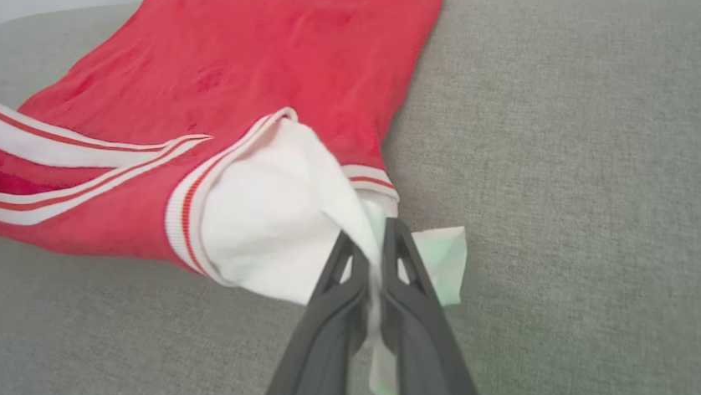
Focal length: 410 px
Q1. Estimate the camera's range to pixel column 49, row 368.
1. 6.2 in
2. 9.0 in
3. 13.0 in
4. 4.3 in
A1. 2

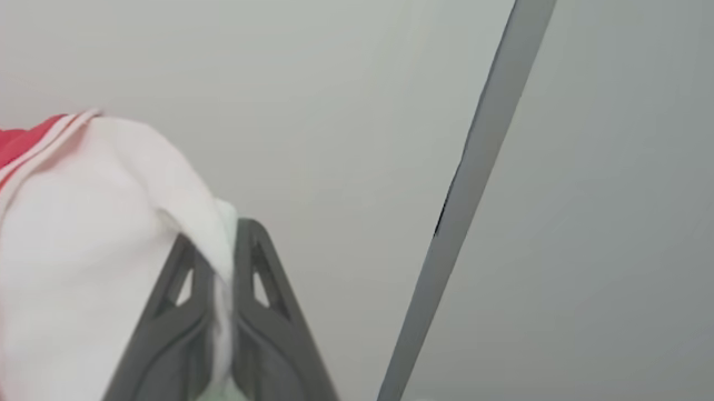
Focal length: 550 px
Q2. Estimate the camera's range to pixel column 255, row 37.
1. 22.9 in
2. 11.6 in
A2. 2

